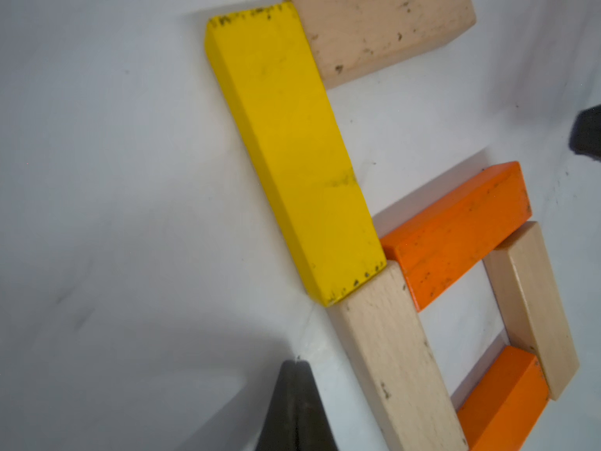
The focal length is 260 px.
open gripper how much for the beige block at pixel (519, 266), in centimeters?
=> 3.2
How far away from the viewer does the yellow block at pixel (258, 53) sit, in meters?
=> 0.077
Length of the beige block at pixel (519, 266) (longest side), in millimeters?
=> 91
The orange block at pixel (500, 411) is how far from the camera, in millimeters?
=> 126
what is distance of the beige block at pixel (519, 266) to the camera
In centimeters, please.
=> 12.9
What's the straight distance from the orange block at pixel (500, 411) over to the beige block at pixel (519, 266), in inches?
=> 2.6
